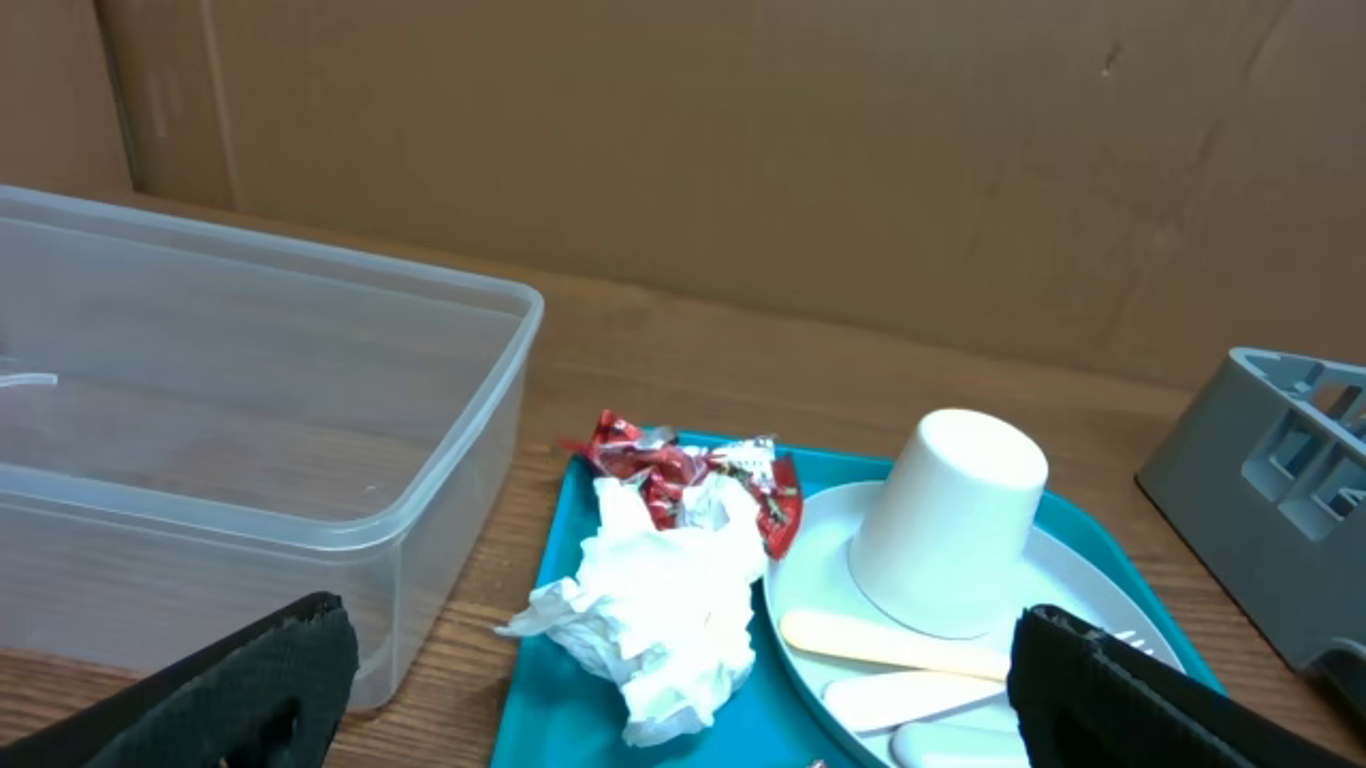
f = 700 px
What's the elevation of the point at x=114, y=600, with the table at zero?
About 4.6 cm
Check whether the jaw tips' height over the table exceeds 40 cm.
No
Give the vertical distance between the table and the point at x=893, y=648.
About 1.8 cm
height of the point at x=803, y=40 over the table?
About 21.7 cm
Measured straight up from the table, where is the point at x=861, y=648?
About 1.7 cm
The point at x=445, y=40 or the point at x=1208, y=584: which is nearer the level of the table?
The point at x=1208, y=584
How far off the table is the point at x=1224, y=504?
About 3.5 cm
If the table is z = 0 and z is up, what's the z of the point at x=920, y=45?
About 22.9 cm
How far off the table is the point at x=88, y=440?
About 0.0 cm
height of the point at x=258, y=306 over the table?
About 6.3 cm
